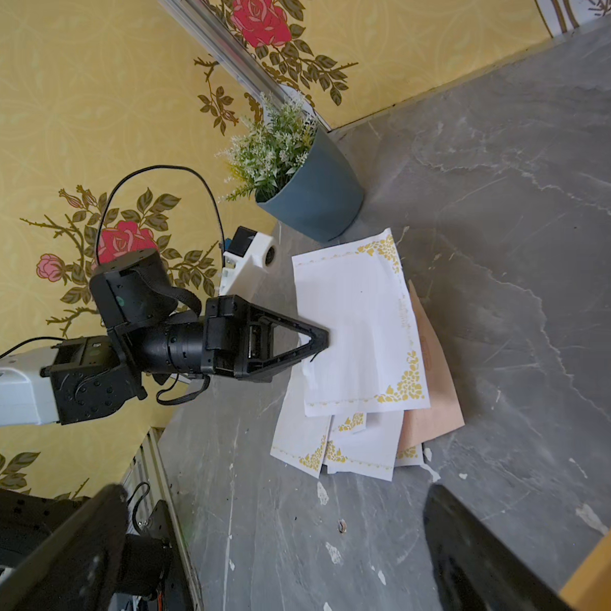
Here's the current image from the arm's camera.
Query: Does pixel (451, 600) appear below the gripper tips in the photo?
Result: yes
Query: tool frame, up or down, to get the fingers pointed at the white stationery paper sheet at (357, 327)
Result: down
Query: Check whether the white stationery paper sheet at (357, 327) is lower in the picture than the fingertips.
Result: no
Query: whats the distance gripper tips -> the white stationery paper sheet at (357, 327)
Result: 206 millimetres
